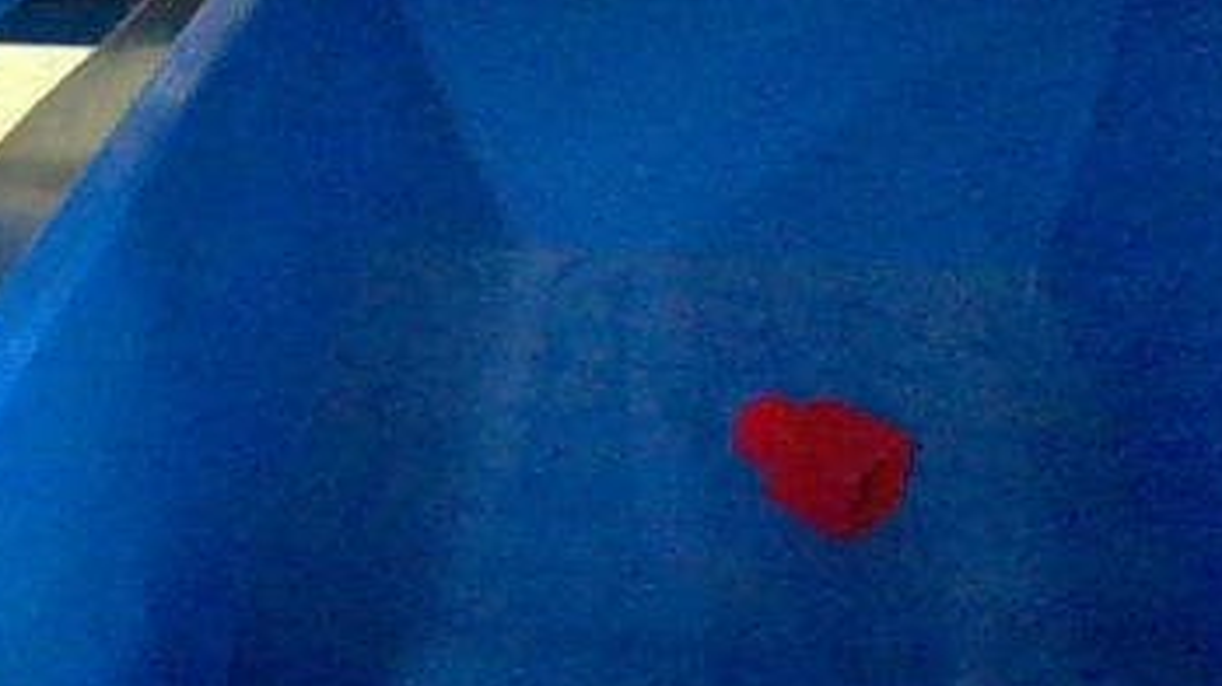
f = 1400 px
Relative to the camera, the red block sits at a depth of 48.3 cm.
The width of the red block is 4.5 cm.
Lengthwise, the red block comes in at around 6.4 cm.
